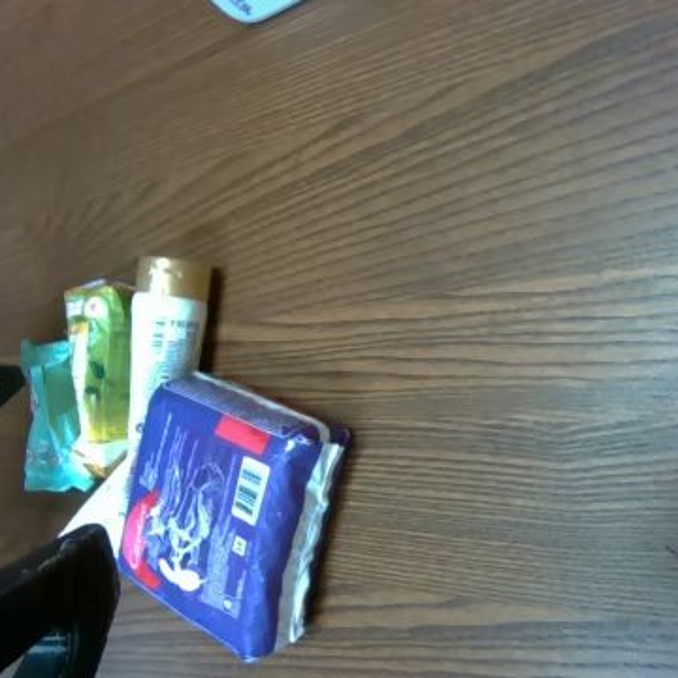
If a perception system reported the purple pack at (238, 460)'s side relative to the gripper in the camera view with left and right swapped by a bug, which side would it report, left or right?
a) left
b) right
b)
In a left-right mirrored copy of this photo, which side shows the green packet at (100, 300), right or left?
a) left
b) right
b)
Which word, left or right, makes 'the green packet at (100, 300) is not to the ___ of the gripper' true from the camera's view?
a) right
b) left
a)
